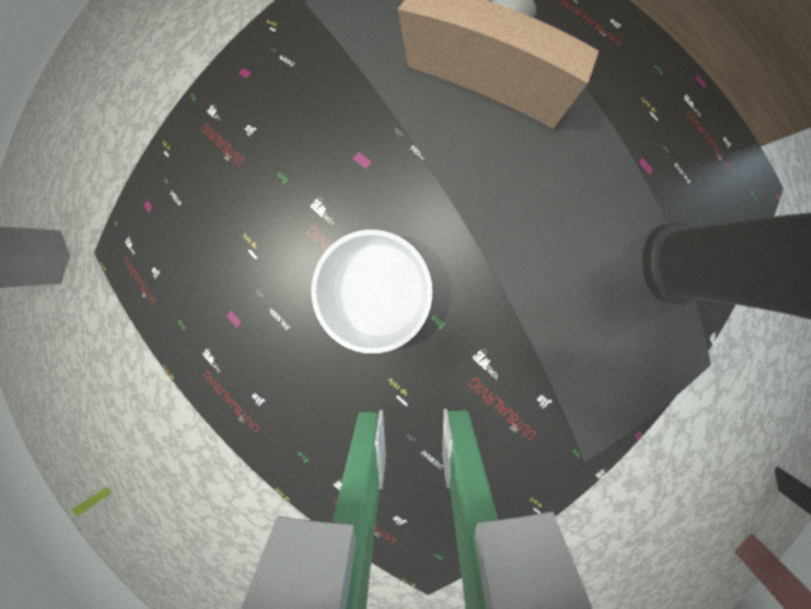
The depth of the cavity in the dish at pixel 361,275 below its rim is 34 mm.
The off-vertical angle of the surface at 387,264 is 90 deg.
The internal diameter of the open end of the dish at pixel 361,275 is 99 mm.
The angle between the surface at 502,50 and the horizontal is 89 deg.
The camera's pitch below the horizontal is 82 deg.
